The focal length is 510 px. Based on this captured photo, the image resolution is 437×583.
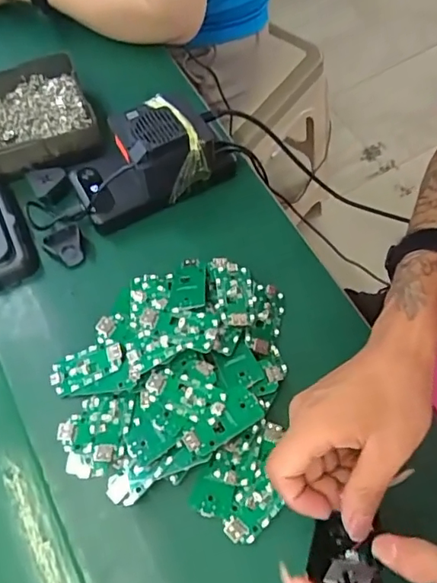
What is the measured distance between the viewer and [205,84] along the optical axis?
2.438 ft

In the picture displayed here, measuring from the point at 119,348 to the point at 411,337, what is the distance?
23.0 cm

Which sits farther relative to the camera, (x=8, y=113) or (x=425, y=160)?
(x=425, y=160)

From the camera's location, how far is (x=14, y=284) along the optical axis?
482 mm

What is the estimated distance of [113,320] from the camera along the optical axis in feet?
1.461

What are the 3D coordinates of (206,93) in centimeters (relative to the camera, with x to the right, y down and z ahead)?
(-1.7, -29.2, 75.6)

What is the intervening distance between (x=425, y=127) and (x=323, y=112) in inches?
22.03

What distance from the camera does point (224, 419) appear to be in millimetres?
398

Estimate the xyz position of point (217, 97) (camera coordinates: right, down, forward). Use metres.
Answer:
(-0.002, -0.294, 0.770)

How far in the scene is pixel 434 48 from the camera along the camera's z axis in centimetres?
154.8

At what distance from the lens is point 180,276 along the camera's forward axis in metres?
0.466

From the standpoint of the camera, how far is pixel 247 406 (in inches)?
15.93

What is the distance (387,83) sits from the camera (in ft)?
4.923

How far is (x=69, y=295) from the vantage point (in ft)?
1.556

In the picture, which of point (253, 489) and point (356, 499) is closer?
point (356, 499)

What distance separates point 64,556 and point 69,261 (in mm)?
248

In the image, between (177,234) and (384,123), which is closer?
(177,234)

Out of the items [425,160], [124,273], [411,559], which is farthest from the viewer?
[425,160]

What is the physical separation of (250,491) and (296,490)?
9.5 cm

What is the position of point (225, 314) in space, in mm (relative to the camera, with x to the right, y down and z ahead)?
(6, 20, 437)

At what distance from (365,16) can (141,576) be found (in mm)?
1712

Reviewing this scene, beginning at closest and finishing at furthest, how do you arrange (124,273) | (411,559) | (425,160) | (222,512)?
(411,559)
(222,512)
(124,273)
(425,160)

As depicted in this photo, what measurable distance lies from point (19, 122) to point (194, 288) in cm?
27.6
